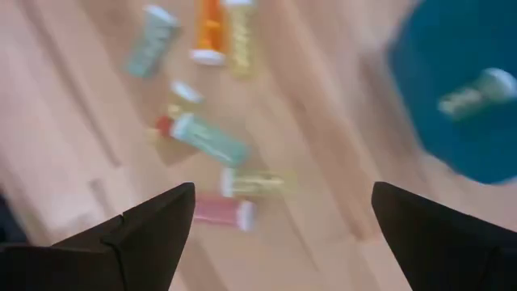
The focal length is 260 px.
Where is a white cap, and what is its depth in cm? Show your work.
Location: (207, 56)
Edge pixels: (191, 57), (224, 57)
Apparent size = 224 - 191 = 33 px
True size ~ 2.9 cm
Depth = focal length * true size / apparent size = 260 * 2.9 / 33 = 22.8 cm
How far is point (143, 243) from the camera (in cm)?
6.9
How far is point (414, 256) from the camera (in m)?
0.08
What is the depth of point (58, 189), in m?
0.28
